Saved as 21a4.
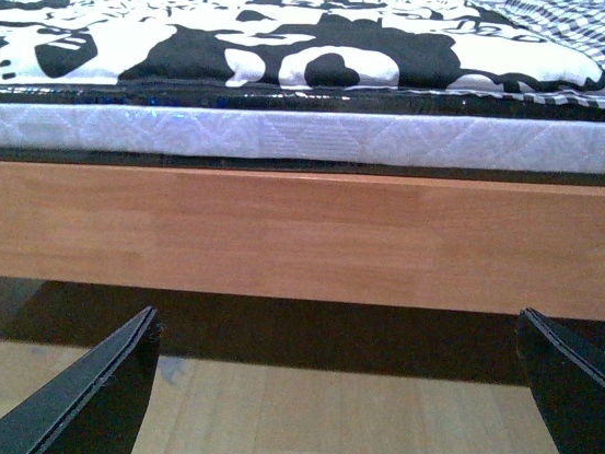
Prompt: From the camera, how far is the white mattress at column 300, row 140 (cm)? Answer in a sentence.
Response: Its depth is about 43.9 cm.

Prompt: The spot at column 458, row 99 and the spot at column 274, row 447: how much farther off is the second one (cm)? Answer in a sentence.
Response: It's 19.9 cm deeper.

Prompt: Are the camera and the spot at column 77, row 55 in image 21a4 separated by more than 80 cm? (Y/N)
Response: N

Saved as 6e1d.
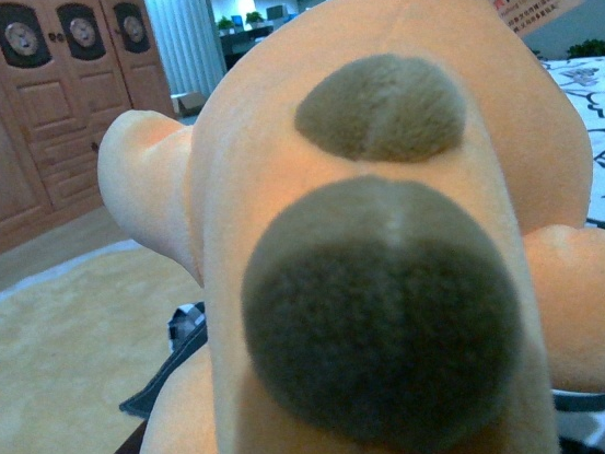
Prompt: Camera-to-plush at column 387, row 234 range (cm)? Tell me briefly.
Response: About 8.8 cm.

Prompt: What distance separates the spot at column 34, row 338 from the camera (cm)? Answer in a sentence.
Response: I'd estimate 139.7 cm.

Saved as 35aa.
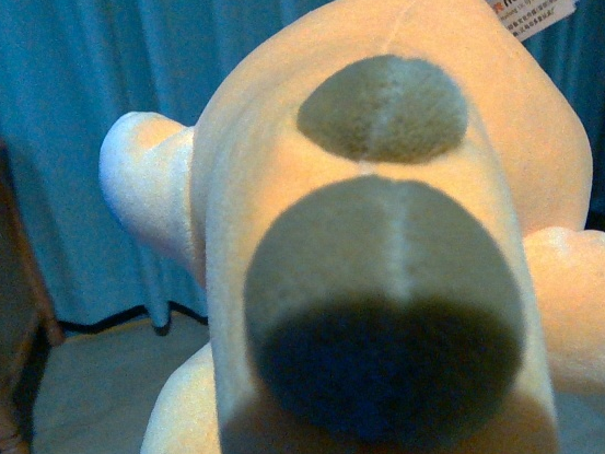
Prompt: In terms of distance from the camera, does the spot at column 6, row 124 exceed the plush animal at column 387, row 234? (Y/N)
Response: Y

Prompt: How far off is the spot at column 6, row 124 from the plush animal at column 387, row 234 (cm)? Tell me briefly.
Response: Best guess: 100.1 cm.

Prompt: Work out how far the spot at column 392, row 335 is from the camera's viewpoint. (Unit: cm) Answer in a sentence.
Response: It's 7.2 cm away.

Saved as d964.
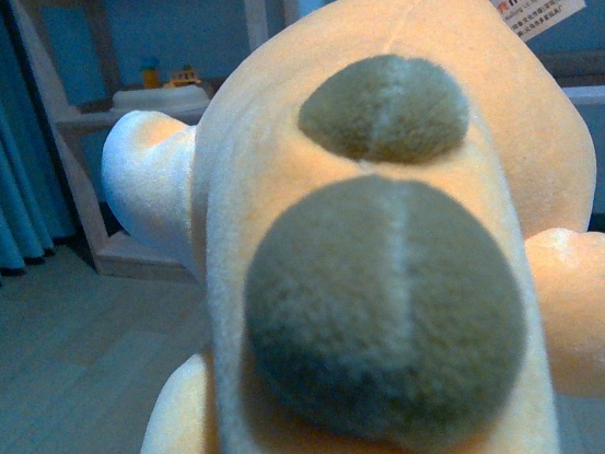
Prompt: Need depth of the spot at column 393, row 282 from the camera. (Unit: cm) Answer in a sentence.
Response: The depth is 6.3 cm.

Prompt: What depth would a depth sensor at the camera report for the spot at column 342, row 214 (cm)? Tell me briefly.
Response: Around 6.9 cm.

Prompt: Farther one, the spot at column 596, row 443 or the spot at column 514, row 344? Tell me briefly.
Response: Farther: the spot at column 596, row 443

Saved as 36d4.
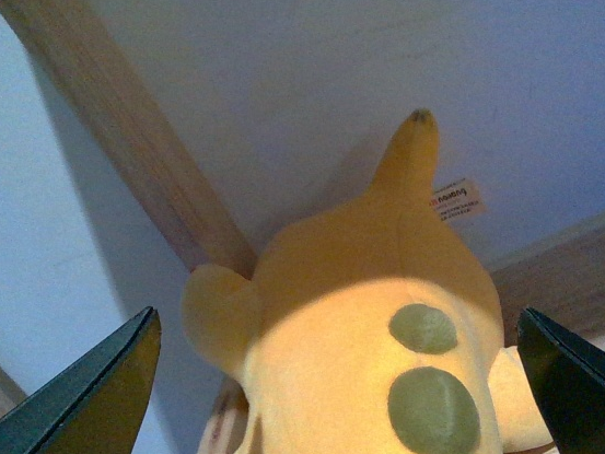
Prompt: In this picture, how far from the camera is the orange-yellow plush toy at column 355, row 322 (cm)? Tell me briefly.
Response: Looks like 13.2 cm.

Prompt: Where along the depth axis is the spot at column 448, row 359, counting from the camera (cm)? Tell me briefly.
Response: Close to 11.3 cm.

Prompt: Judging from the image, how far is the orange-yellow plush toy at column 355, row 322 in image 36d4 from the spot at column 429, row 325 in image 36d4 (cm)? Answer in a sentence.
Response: My estimate is 2.2 cm.

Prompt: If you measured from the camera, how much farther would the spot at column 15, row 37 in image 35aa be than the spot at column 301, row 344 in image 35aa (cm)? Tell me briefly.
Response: Roughly 72.5 cm farther from the camera.

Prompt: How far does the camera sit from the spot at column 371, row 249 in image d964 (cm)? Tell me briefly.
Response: Roughly 6.6 cm from the viewpoint.

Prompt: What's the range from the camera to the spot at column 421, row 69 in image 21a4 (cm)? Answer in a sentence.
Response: The depth is 42.7 cm.

